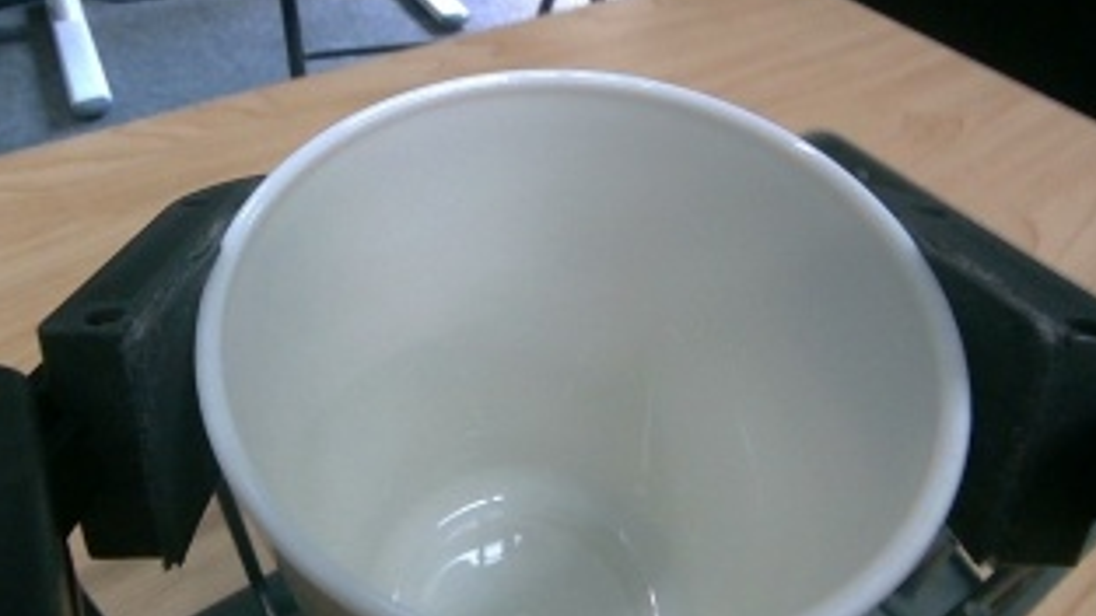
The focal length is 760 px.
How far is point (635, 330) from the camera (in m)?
0.107
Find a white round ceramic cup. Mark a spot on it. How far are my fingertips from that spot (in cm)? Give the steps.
Where the fingertips would meet: pixel (548, 247), depth ≈ 11.2 cm
White round ceramic cup: pixel (586, 386), depth ≈ 11.6 cm
Ahead = object depth - fingertip depth = 11.6 - 11.2 = 0.4 cm
Right of the fingertips ≈ 0.6 cm
Down from the fingertips ≈ 2.2 cm
Distance = sqrt(ahead^2 + right^2 + down^2) = sqrt(0.4^2 + 0.6^2 + 2.2^2) = 2.3 cm
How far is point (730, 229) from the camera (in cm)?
9.3
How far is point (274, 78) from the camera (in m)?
1.458
